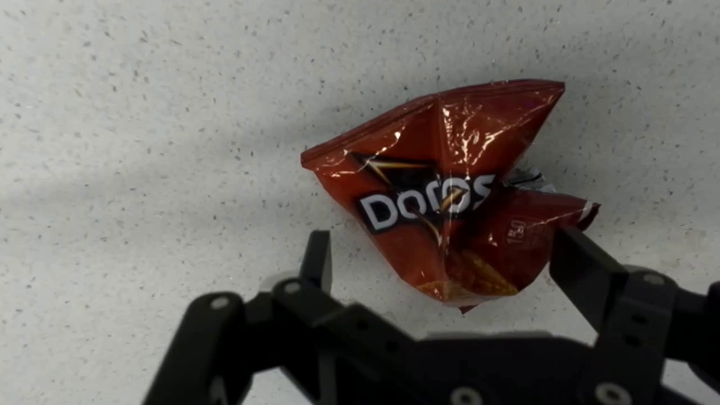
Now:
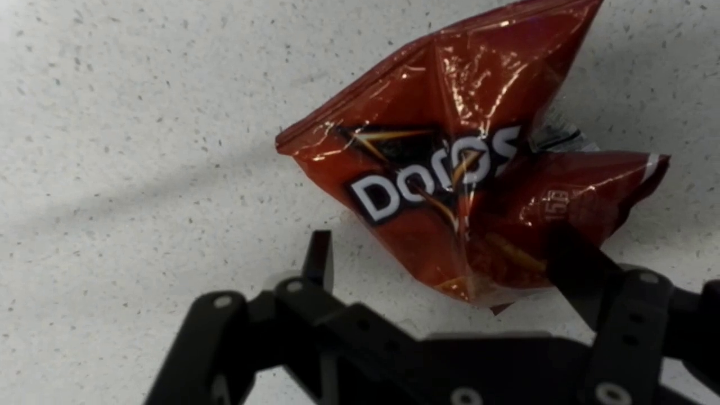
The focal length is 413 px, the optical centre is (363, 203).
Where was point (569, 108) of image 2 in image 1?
[536, 152]
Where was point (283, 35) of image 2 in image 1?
[320, 72]
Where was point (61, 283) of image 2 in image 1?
[84, 265]
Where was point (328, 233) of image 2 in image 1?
on the gripper
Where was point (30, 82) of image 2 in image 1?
[87, 86]
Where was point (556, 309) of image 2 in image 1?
[508, 311]
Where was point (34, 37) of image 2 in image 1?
[99, 48]
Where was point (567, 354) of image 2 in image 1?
on the gripper
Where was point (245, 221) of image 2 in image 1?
[264, 221]
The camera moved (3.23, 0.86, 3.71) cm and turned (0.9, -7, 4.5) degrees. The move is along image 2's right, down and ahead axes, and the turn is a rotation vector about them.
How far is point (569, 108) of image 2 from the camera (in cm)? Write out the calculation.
Same point in image 1: (536, 152)
Lens distortion: small
Without the rotation = (536, 152) rotated by (-0.9, 7, -4.5) degrees = (594, 139)
Disparity in y = 139 − 108 = 31 px
Pixels from centre = 139 − 203 = -64 px
Depth = (focal length × move down − pixels from centre × move ahead) ÷ disparity = (413 × 0.86 − (-64) × 3.71) ÷ 31 = (355.18 − (-237.44)) ÷ 31 = 592.62 ÷ 31 = 19.1 cm
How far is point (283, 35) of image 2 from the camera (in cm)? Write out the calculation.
Same point in image 1: (320, 72)
Lens distortion: small
Without the rotation = (320, 72) rotated by (-0.9, 7, -4.5) degrees = (361, 82)
Disparity in x = 361 − 283 = 78 px
Pixels from centre = 361 − 363 = -2 px
Depth = (focal length × move right − pixels from centre × move ahead) ÷ disparity = (413 × 3.23 − (-2) × 3.71) ÷ 78 = (1333.99 − (-7.42)) ÷ 78 = 1341.41 ÷ 78 = 17.2 cm
